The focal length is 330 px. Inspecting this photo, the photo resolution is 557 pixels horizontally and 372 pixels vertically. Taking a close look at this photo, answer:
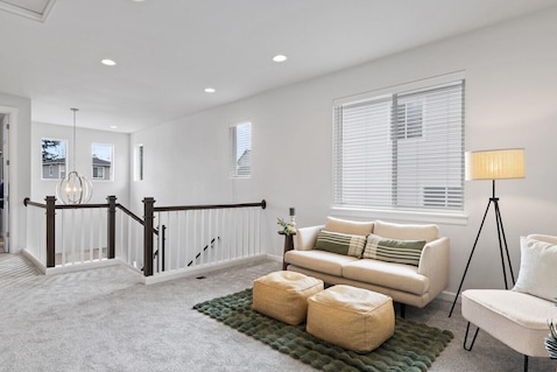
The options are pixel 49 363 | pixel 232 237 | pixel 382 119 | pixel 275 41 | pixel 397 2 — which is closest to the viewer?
pixel 49 363

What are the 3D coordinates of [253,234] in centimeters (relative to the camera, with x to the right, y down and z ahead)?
(-42, 80, 525)

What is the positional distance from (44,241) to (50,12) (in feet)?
10.3

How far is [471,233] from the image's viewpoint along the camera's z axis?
346 centimetres

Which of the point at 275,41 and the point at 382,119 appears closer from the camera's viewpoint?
the point at 275,41

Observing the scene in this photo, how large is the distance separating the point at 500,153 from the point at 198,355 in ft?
9.09

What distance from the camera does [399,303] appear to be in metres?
3.24

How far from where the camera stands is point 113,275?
3.94m

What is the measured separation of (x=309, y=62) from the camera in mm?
4169

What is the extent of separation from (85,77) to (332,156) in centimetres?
364

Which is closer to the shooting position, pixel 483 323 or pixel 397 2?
pixel 483 323

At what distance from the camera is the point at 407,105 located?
3.99m

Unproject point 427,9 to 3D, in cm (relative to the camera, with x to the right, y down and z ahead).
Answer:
(127, -153, 304)

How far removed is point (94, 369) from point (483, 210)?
3.58 metres

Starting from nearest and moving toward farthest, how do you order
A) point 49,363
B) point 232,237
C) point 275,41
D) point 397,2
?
point 49,363
point 397,2
point 275,41
point 232,237

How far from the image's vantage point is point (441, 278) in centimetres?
322

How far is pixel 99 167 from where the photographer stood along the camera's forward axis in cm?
846

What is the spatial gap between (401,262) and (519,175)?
1183mm

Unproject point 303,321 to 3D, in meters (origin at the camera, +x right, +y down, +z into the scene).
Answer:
(0.20, 1.15, 2.77)

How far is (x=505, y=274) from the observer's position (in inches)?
119

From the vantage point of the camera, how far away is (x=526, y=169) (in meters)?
3.20

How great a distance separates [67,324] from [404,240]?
321 centimetres

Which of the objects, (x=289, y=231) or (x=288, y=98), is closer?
(x=289, y=231)
